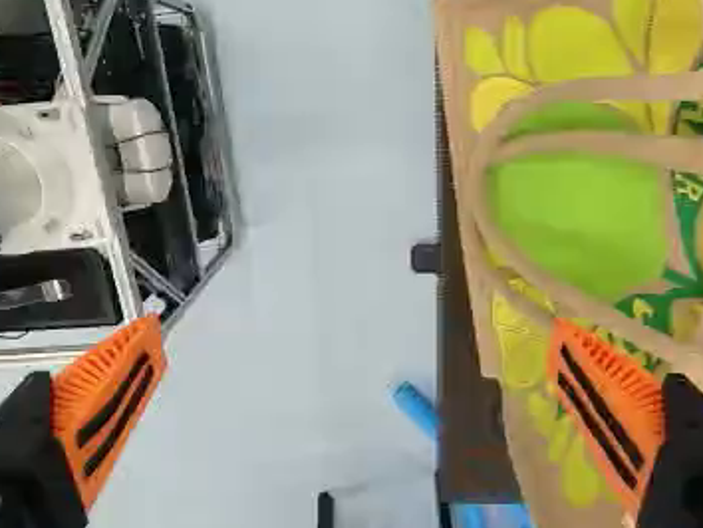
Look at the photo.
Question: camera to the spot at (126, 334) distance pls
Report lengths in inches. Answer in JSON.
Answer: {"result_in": 6.4}

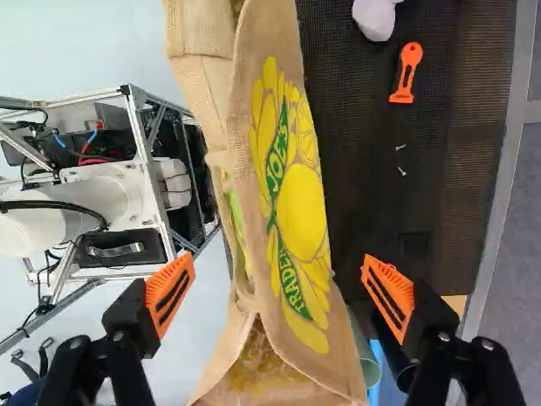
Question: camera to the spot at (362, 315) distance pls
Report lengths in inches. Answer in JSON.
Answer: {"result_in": 20.9}

